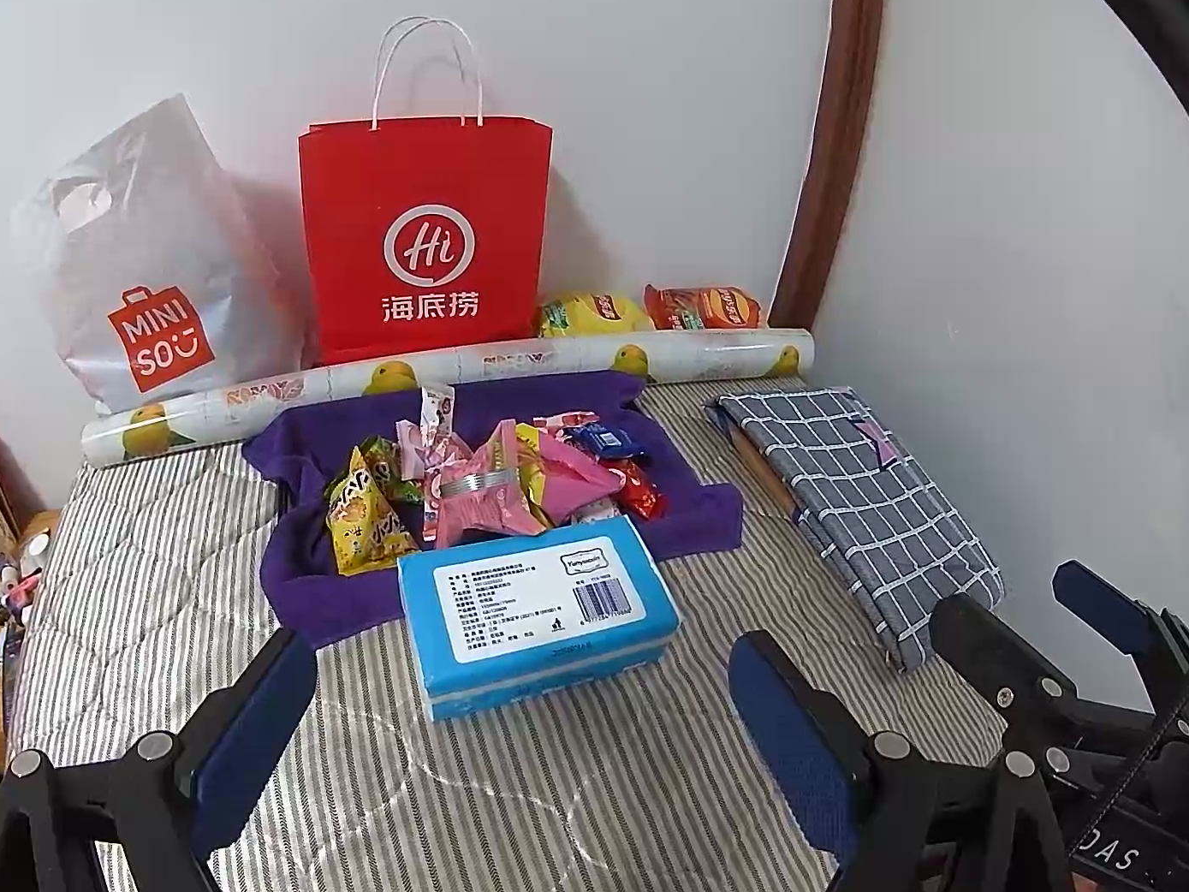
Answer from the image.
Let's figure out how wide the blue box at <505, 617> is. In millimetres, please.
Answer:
96
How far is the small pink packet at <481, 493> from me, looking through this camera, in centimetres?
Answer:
32.6
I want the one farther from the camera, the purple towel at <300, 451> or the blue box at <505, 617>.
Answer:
purple towel
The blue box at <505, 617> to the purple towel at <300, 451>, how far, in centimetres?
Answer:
25.7
